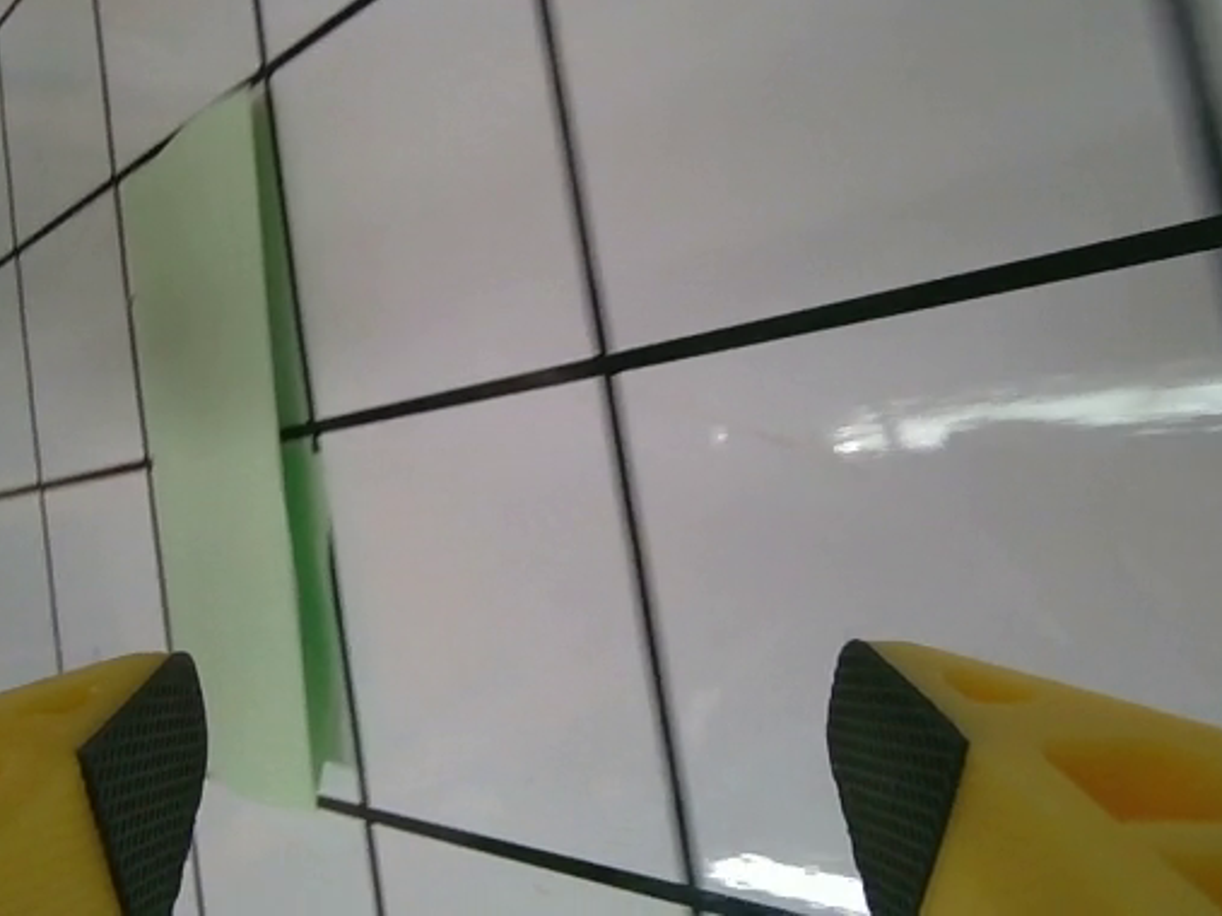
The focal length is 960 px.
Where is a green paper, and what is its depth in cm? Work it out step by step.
Position in the image: (220, 362)
Edge pixels: (192, 120), (277, 804)
Size in pixels = √((277 - 192)² + (804 - 120)²) = 689 px
Physical size ≈ 20.5 cm
Distance from the camera = focal length × physical size / size in pixels = 960 × 20.5 / 689 = 28.6 cm
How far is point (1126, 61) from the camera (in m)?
0.12
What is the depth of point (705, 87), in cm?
16.7
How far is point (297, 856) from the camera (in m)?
0.27
